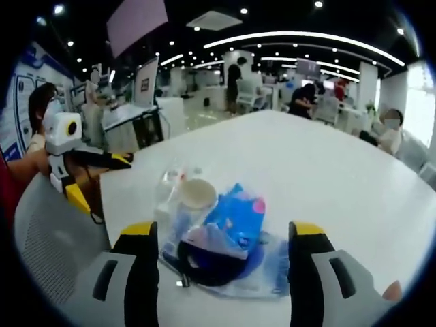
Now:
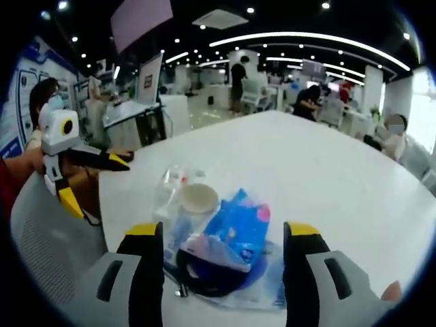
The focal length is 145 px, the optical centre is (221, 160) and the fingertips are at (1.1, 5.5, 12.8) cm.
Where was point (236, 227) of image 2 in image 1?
[233, 218]
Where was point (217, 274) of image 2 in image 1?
[217, 262]
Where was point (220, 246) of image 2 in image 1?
[219, 235]
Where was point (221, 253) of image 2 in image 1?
[219, 242]
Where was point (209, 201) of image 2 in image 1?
[207, 196]
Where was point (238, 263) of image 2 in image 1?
[236, 250]
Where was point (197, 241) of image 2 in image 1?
[197, 232]
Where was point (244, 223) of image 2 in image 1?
[241, 215]
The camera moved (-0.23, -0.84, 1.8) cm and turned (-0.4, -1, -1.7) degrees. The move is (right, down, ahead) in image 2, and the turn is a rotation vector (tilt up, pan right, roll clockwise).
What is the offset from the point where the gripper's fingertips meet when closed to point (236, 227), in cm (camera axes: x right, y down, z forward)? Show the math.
Match in image 1: (233, 218)
Lens distortion: too large to triangulate
Depth ≈ 19.8 cm
Right of the camera ≈ 2.4 cm
Down from the camera ≈ 9.9 cm
Offset = (right, down, depth) − fingertips = (2.4, 9.9, 19.8) − (1.1, 5.5, 12.8) = (1.3, 4.4, 7.0) cm
Between the fingers? no
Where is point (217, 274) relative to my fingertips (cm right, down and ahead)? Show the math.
Match in image 1: (217, 262)
Lens distortion: too large to triangulate
Depth ≈ 15.1 cm
Right of the camera ≈ -0.5 cm
Down from the camera ≈ 15.3 cm
Offset = (right, down, depth) − fingertips = (-0.5, 15.3, 15.1) − (1.1, 5.5, 12.8) = (-1.6, 9.8, 2.3) cm
Between the fingers? no
